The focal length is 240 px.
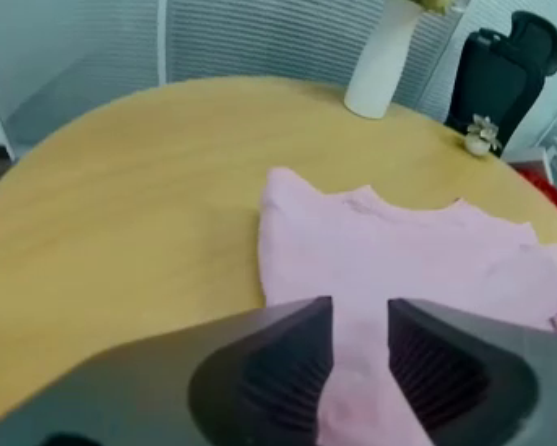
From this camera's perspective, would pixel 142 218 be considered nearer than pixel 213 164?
Yes

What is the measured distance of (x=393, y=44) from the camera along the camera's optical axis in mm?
325

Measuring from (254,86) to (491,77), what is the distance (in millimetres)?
742

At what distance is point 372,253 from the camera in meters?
0.223

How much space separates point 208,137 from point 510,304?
428 mm

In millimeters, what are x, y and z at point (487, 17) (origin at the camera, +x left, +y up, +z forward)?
(-778, 829, 513)

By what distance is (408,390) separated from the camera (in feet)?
0.288

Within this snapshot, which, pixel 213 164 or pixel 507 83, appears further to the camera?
pixel 507 83

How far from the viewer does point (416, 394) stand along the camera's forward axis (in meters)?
0.081

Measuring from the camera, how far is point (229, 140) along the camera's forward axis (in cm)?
32.9

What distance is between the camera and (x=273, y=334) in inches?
3.03

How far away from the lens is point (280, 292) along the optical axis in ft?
0.609

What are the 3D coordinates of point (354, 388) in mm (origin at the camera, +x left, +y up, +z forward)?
(-44, -117, 154)

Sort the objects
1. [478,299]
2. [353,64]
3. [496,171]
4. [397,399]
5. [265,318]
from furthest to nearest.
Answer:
[353,64] → [496,171] → [478,299] → [397,399] → [265,318]

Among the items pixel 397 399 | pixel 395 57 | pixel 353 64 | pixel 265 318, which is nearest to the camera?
pixel 265 318

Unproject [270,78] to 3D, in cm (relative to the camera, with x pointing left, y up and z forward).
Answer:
(3.3, 30.5, 48.3)

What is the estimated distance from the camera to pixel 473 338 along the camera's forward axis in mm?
54

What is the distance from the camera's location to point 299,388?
8.9 cm

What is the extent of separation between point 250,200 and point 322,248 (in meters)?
0.097

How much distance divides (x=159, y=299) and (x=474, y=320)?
20.7 centimetres

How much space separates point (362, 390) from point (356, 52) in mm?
1000

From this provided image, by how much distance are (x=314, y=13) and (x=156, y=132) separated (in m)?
0.735
